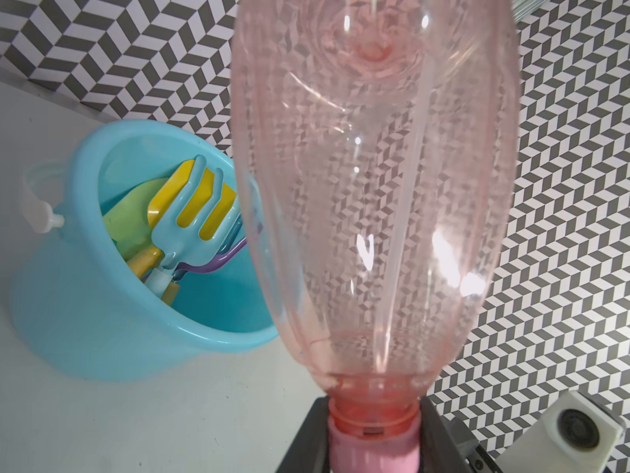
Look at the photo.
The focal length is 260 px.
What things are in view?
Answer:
A clear pink bottle in a gripper, a light blue bucket of colorful toy tools, a white device with a dark round lens, and a black-and-white patterned surface.
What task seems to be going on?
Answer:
Moving a held bottle
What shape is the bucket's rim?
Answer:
Round
distance camera the green trowel at [130, 220]
Answer in millimetres.
Answer:
Along the camera's viewing axis, the green trowel at [130, 220] is 325 millimeters out.
How far into the scene is the spot at [222, 261], counting from the camera? Answer in millimetres.
Answer:
Relative to the camera, the spot at [222, 261] sits at a depth of 335 millimeters.
